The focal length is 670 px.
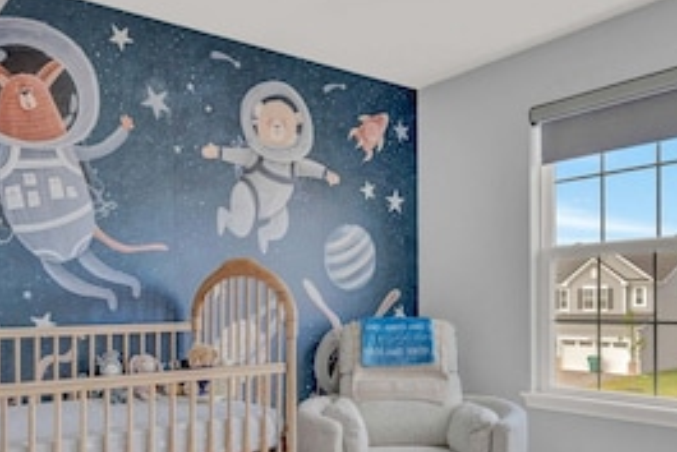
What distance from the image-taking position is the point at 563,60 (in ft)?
11.3

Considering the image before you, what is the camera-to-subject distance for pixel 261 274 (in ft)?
8.05

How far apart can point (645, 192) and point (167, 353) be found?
2316mm

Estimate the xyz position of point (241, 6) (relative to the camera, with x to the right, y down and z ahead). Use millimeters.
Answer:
(-432, -934, 2968)

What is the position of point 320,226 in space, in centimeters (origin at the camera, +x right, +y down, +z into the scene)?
(-11, 1, 364)

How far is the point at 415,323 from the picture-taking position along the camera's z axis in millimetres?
3443

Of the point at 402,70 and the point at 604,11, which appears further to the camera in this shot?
the point at 402,70

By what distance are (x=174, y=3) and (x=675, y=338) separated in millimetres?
2629

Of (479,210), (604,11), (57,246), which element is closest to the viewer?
(57,246)

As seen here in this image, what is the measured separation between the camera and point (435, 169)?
4.03 meters

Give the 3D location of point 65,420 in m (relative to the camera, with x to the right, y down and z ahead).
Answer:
(-0.96, 0.68, 2.24)

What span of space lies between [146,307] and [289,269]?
838 millimetres

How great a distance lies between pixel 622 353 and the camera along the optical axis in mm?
3272

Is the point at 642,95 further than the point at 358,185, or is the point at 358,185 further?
the point at 358,185

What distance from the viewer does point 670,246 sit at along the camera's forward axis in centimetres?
312

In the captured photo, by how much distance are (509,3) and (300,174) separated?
1266 mm

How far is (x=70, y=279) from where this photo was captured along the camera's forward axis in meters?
2.68

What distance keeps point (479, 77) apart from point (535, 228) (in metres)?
0.91

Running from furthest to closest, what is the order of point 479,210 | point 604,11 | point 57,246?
point 479,210 → point 604,11 → point 57,246

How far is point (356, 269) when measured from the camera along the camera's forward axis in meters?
3.77

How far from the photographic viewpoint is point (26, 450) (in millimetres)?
1844

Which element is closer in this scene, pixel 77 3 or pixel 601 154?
pixel 77 3

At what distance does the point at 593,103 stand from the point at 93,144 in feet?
7.43
